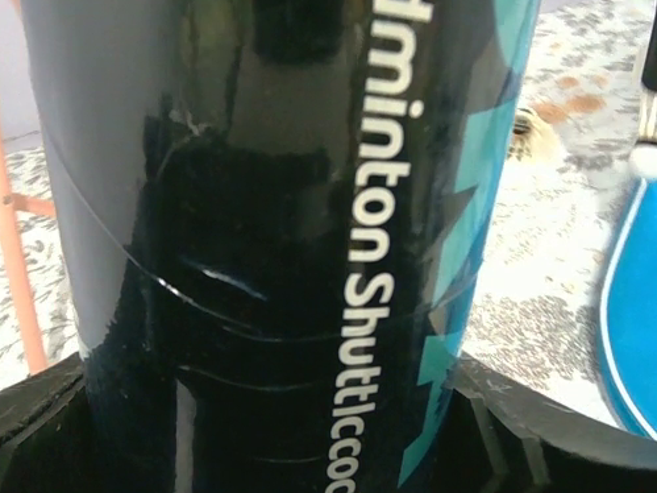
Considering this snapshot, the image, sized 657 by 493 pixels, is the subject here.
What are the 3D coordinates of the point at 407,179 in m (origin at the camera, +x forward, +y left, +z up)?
(0.066, -0.009, 0.008)

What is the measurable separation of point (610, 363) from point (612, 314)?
3.6 cm

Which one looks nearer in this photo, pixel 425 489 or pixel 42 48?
pixel 42 48

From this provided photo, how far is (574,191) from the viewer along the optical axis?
46.2 centimetres

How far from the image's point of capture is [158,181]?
0.211ft

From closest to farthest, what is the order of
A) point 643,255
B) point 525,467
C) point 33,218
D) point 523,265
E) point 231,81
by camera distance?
point 231,81 → point 525,467 → point 643,255 → point 523,265 → point 33,218

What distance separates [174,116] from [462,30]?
0.105 feet

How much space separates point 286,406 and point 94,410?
0.037 metres

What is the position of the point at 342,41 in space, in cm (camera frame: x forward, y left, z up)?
(5.7, -0.1, 2.0)

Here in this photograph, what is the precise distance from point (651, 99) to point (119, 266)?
1.279ft

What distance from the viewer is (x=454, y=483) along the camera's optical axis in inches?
4.21

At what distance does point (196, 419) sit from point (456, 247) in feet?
0.139

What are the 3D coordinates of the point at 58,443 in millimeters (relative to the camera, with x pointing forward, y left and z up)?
(88, 44, -32)

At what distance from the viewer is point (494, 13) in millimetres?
63

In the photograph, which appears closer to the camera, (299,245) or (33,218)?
(299,245)

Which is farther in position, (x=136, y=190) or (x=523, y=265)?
(x=523, y=265)

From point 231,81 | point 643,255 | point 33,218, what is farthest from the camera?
point 33,218

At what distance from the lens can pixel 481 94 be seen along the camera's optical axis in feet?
0.221

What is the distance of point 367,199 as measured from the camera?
0.065 metres

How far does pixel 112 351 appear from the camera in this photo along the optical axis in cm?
7.8

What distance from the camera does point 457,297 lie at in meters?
0.081

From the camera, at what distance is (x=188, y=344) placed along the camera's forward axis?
0.072 metres

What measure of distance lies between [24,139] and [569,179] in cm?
59.7
